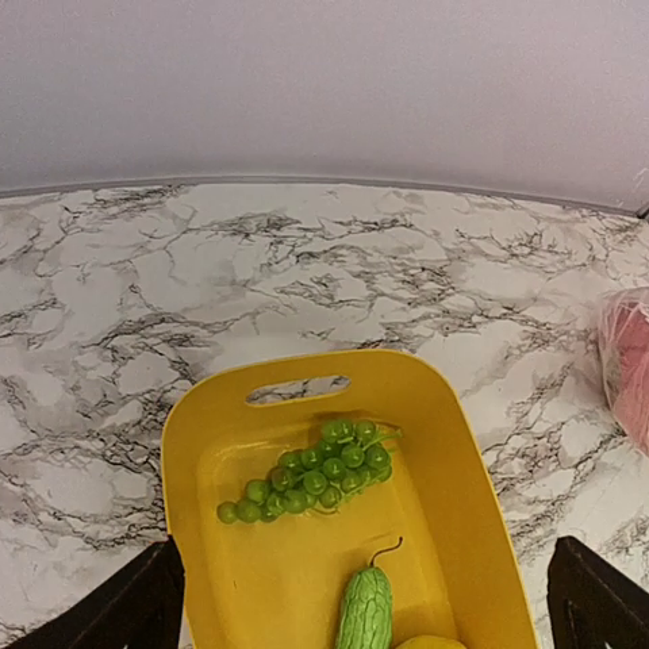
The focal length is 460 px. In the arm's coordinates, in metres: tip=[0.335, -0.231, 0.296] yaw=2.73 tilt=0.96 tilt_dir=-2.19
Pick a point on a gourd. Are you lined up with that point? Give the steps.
Gourd: at (368, 601)
Where the gripper would land if lowered straight down: (271, 563)
Offset right in the image ≈ 0.071 m
Offset up in the image ≈ -0.029 m
Image right, in the arm's axes = (cos(yaw), sin(yaw)) = (cos(2.73), sin(2.73)) = (-0.916, 0.400)
Image up, in the arm's axes = (-sin(yaw), cos(yaw)) = (-0.400, -0.916)
Move = offset right * image right + offset up * image up = 0.071 * (-0.916, 0.400) + (-0.029) * (-0.400, -0.916) = (-0.053, 0.055) m
Goal = tip + move = (0.335, -0.231) + (-0.053, 0.055) = (0.282, -0.176) m
Length of the move = sqrt((-0.053)^2 + 0.055^2) = 0.076 m
Lined up (within 0.02 m)? 0.076 >= 0.02, so no
